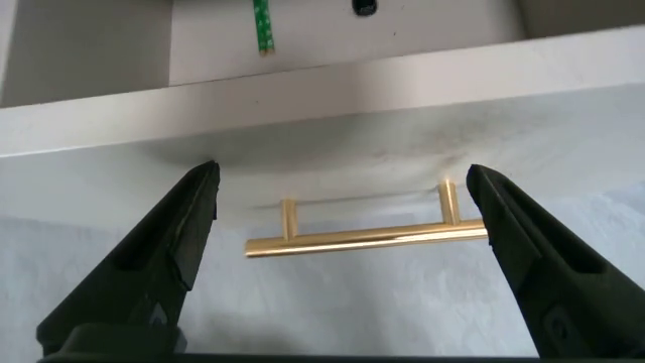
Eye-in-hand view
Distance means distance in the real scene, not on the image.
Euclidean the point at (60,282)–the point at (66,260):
2in
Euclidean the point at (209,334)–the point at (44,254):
16in
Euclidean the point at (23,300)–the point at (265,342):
21in
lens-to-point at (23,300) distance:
28in
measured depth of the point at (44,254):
28in
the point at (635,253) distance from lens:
22in
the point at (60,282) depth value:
28in
